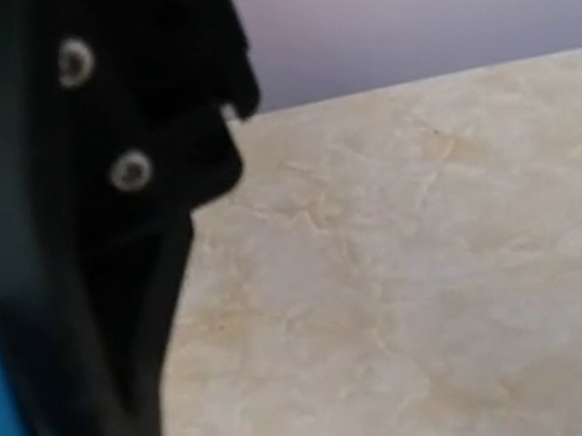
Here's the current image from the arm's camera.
point (98,66) vs point (2,330) farther: point (98,66)
range to point (27,50) (m): 0.098
Euclidean distance point (8,219) to point (27,50) (m): 0.021
point (266,152) distance to camera (m): 0.539
point (8,219) distance from viewpoint (m): 0.088
shallower of point (86,50) and point (417,63): point (86,50)
direct distance point (266,152)–point (86,50) (m): 0.422
3D distance between point (2,330) and point (417,63) (m): 0.561
